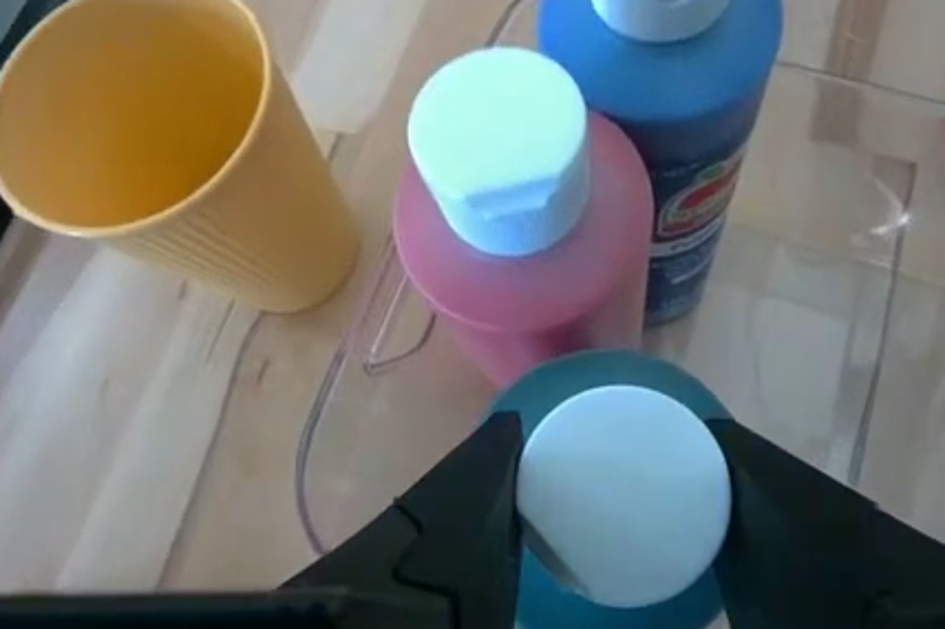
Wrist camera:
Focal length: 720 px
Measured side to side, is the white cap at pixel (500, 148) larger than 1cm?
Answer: Yes
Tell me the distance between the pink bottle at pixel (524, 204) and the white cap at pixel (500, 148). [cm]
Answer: About 0.9cm
